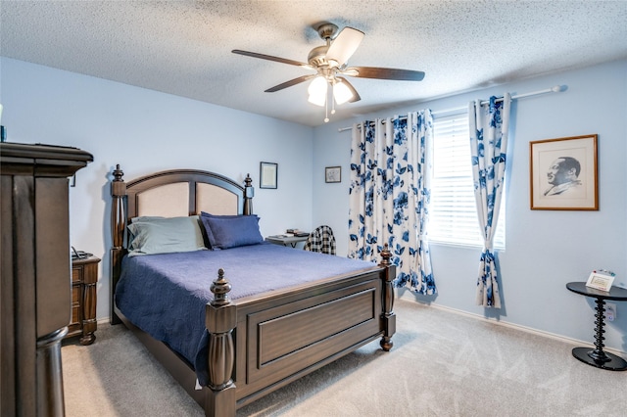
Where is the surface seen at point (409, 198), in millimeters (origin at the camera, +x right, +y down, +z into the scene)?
(1173, -125, 3969)

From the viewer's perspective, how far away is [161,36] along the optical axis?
2.47m

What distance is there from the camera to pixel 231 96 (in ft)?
12.6

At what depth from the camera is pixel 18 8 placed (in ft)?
6.95

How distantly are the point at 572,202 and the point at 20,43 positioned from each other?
4.87 m

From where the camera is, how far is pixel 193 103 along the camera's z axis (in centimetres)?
401

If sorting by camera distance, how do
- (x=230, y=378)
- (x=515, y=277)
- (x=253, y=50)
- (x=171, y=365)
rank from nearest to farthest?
1. (x=230, y=378)
2. (x=171, y=365)
3. (x=253, y=50)
4. (x=515, y=277)

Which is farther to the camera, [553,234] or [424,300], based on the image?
[424,300]

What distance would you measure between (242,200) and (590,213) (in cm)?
375

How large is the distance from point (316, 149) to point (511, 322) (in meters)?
3.54

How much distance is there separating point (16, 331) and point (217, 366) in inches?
53.5

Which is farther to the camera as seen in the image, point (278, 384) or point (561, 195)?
point (561, 195)

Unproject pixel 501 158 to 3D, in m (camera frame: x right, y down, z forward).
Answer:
(1.90, -0.51, 3.31)

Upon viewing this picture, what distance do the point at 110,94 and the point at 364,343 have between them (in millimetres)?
3480

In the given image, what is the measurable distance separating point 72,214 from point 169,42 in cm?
196

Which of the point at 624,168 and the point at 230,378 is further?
the point at 624,168

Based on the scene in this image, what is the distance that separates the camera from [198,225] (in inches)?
145

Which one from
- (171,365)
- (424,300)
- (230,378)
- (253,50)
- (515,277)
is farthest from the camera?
(424,300)

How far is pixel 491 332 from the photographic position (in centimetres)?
317

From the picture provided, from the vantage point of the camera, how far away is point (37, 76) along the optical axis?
9.85 ft

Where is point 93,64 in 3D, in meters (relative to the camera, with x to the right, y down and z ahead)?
(-2.01, -1.32, 2.98)

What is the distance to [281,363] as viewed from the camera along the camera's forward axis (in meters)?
2.04

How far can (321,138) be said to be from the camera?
5270 mm
